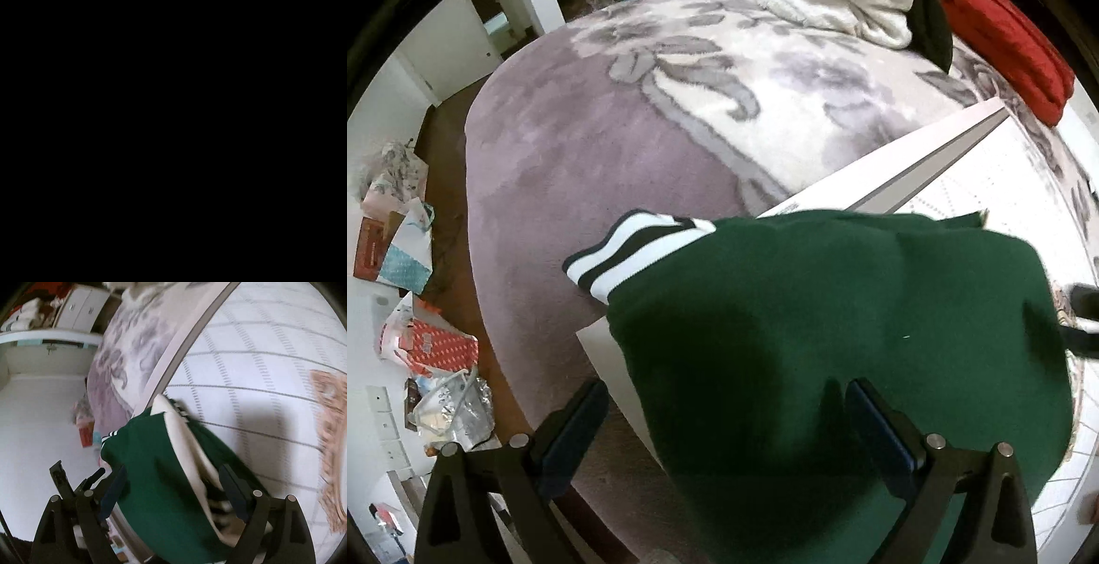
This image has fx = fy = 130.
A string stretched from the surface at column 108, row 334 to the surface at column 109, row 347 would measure twelve centimetres.
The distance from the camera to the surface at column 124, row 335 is forty-nine centimetres.
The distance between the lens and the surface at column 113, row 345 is fifty-five centimetres.
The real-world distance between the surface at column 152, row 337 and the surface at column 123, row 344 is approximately twenty-one centimetres.
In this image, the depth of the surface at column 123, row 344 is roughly forty-nine centimetres.
